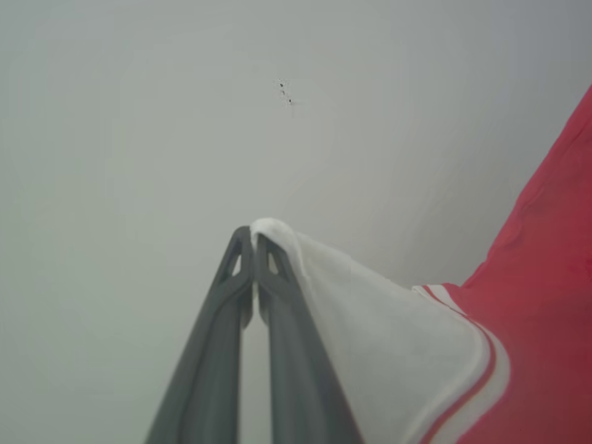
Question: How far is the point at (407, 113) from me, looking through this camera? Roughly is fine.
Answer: 45 cm

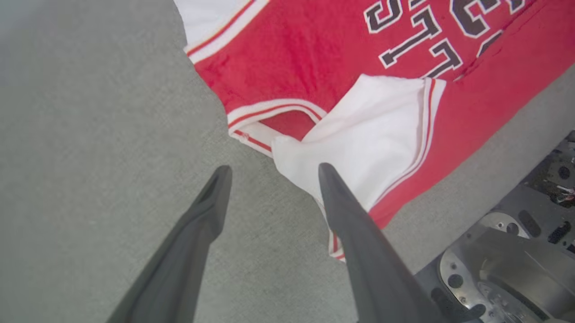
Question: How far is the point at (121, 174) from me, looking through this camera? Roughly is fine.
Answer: 21 cm

